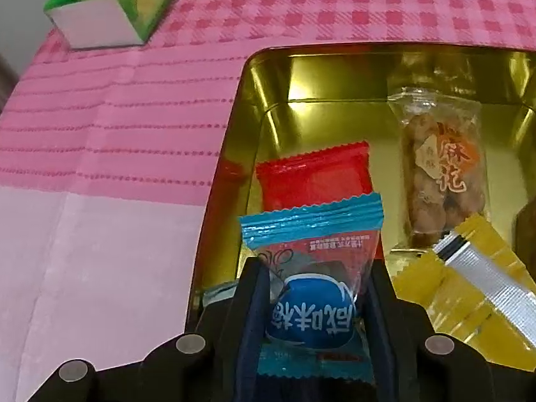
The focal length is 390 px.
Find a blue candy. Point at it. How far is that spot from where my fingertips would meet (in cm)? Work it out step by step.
Where the fingertips would meet: pixel (311, 268), depth ~ 13.1 cm
Blue candy: pixel (312, 312), depth ~ 10.5 cm
Forward = object depth - fingertip depth = 10.5 - 13.1 = -2.6 cm
Right of the fingertips ~ 0.0 cm
Down from the fingertips ~ 0.6 cm
Distance = sqrt(forward**2 + right**2 + down**2) = sqrt((-2.6)**2 + 0.0**2 + 0.6**2) = 2.7 cm
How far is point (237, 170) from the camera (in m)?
0.187
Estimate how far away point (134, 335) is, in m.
0.183
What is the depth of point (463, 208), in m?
0.178
